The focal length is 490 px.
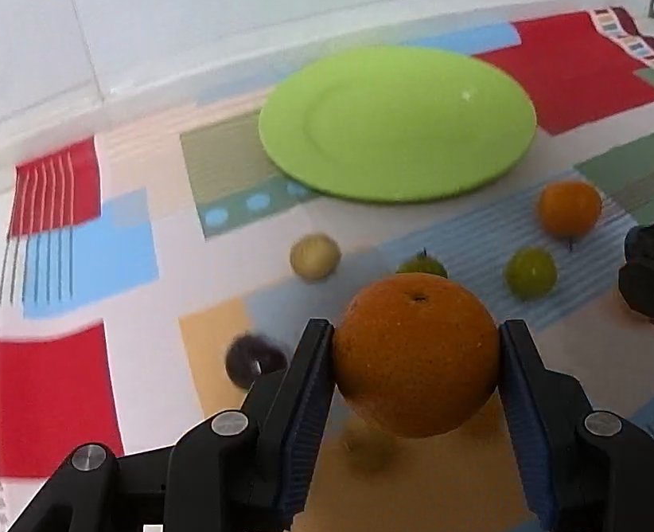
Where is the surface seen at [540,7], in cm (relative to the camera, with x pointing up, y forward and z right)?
(29.8, 46.7, 24.0)

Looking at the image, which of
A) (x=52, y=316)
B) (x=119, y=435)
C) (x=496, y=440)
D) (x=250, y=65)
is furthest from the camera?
(x=250, y=65)

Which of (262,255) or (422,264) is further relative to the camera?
(262,255)

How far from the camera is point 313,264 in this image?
0.900 feet

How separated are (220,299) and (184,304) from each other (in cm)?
2.3

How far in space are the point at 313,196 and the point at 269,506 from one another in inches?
11.15

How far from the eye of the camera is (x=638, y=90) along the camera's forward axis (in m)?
0.394

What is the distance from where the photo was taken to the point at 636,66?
42.6cm

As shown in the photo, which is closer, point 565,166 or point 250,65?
point 565,166

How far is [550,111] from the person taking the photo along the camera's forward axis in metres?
0.379

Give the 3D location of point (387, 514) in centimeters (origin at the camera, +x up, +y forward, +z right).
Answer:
(-11.1, 19.7, 2.2)

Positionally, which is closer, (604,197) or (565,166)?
(604,197)

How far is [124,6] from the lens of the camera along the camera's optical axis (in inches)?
13.75

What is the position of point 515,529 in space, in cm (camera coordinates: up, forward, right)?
(-11.9, 18.1, 7.6)

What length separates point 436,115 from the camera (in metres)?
0.379

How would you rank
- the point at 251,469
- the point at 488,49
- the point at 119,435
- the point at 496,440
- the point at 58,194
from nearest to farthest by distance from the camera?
1. the point at 251,469
2. the point at 496,440
3. the point at 119,435
4. the point at 58,194
5. the point at 488,49

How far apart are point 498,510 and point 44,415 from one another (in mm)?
242

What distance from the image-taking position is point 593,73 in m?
0.419

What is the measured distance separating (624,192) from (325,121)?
0.243m

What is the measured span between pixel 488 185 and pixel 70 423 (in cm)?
30.9

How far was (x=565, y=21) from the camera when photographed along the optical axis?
473mm

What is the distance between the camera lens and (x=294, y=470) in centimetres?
7.5

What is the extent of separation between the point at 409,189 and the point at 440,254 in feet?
0.158
